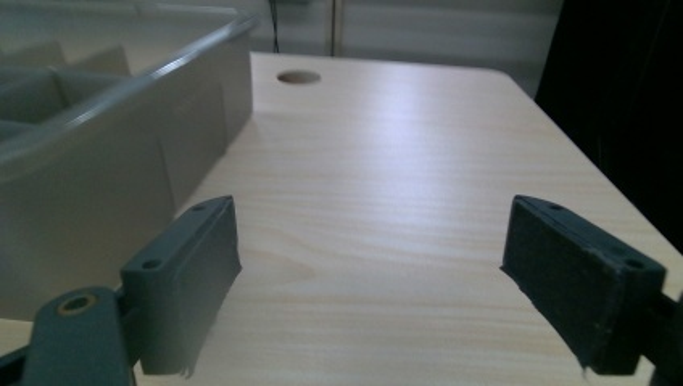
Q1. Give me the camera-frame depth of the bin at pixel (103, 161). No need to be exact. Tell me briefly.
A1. About 131 mm from the camera.

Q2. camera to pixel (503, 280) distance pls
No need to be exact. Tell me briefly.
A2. Around 161 mm.

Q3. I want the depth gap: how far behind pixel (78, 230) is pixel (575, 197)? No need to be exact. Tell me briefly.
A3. Roughly 100 mm farther from the camera.

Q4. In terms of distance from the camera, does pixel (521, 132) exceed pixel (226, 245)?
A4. Yes

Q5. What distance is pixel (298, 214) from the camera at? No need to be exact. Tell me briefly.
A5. 198 mm or so.

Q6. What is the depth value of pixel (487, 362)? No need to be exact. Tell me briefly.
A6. Around 129 mm.

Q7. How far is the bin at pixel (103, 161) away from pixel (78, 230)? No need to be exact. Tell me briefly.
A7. Somewhere around 27 mm.

